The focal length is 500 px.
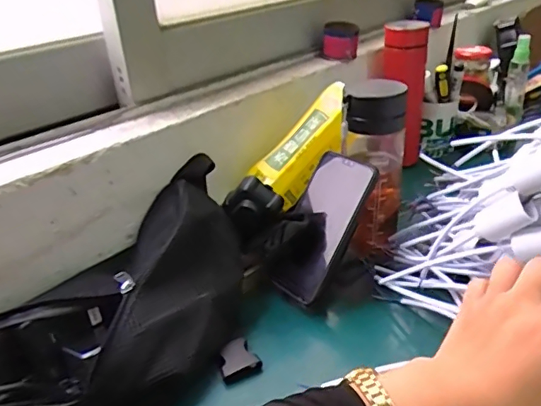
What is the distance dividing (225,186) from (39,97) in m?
0.225

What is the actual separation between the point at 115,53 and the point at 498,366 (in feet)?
1.493

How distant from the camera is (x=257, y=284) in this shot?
573 millimetres

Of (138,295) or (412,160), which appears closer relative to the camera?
(138,295)

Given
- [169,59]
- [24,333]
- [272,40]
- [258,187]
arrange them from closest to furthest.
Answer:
1. [24,333]
2. [258,187]
3. [169,59]
4. [272,40]

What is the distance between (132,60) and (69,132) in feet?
0.327

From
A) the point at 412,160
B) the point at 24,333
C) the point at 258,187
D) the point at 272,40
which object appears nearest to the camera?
the point at 24,333

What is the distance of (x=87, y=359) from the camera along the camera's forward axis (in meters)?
0.393

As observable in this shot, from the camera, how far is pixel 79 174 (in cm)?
46.7

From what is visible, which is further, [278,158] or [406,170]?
[406,170]

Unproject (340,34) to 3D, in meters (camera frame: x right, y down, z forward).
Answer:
(0.099, -0.238, 0.702)

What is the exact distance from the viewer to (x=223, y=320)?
1.561 ft

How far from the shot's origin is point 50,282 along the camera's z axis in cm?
47.7

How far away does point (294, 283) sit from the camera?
20.12 inches

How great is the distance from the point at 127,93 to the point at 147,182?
105 millimetres

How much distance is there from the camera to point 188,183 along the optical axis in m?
0.530

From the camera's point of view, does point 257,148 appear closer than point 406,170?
Yes

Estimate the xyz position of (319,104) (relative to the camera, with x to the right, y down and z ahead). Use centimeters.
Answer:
(6.0, -12.1, 60.9)

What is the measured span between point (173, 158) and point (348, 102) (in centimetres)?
19.7

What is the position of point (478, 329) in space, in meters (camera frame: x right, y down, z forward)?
(0.141, 0.086, 0.339)

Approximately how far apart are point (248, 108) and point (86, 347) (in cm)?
32.7

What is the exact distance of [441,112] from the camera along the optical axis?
80.1cm

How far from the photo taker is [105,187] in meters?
0.497
